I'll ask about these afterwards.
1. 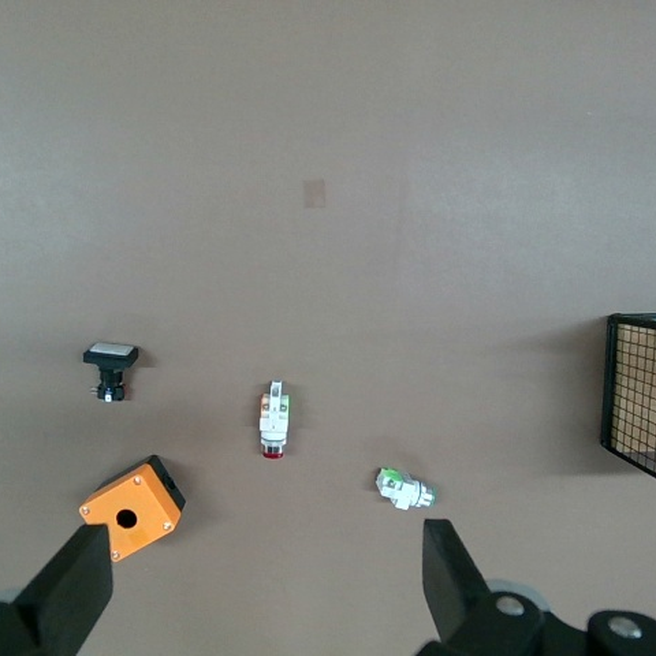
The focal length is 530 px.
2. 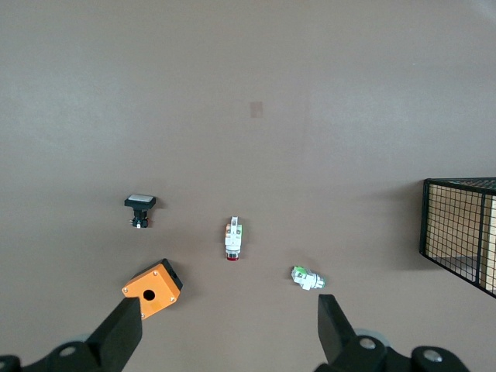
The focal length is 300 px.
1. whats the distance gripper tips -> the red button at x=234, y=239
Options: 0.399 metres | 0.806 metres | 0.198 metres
0.399 metres
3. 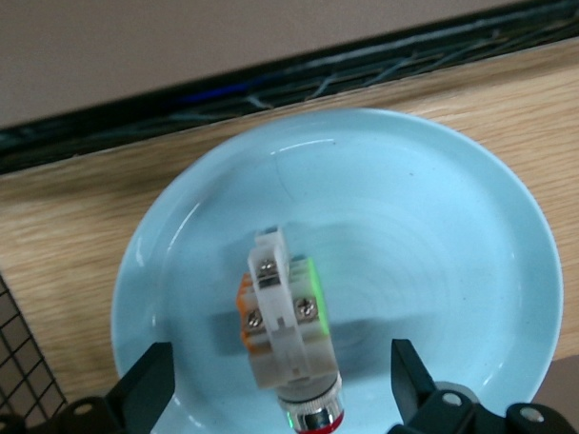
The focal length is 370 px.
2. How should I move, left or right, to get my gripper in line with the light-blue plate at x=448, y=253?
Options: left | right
right
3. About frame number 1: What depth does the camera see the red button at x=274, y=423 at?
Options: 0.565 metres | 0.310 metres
0.565 metres
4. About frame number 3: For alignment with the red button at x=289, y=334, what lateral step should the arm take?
0.004 metres to the right.
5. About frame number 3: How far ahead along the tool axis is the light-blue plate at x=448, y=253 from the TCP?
0.005 metres.
